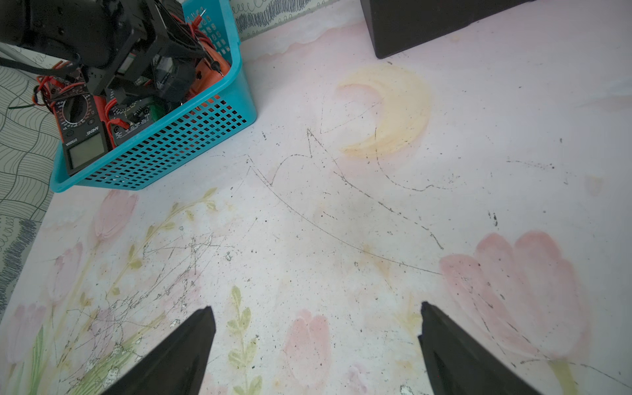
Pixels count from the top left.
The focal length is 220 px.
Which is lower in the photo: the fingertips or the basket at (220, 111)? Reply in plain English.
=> The fingertips are lower in the photo.
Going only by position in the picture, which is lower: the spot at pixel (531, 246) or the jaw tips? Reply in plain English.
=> In the picture, the jaw tips appear lower than the spot at pixel (531, 246).
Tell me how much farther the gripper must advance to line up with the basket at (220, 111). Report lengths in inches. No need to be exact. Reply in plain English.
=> Looking down the gripper's axis, the fingertips are behind the basket at (220, 111) by 11in.
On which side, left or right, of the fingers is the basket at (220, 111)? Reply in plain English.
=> For alignment with the basket at (220, 111), the direction of travel is left.
